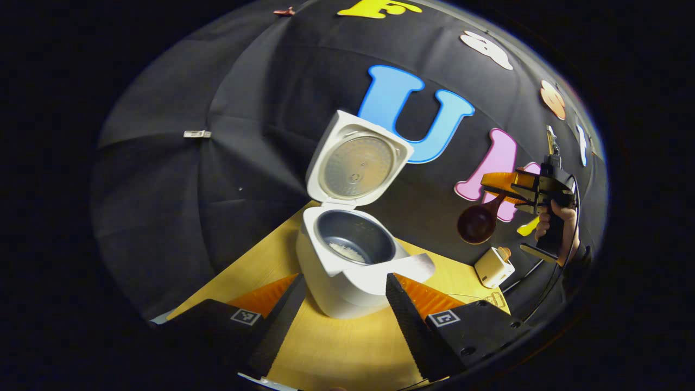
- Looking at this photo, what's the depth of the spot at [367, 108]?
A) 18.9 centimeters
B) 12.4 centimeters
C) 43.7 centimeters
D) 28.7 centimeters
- C) 43.7 centimeters
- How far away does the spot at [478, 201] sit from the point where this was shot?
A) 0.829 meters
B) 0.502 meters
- B) 0.502 meters
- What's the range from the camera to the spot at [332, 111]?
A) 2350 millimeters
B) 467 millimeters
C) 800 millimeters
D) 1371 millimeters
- B) 467 millimeters
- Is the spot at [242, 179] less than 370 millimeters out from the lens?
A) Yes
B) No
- B) No
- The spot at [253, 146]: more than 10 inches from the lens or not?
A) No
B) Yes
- B) Yes
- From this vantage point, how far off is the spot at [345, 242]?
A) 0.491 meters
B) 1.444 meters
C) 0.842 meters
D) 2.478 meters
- A) 0.491 meters
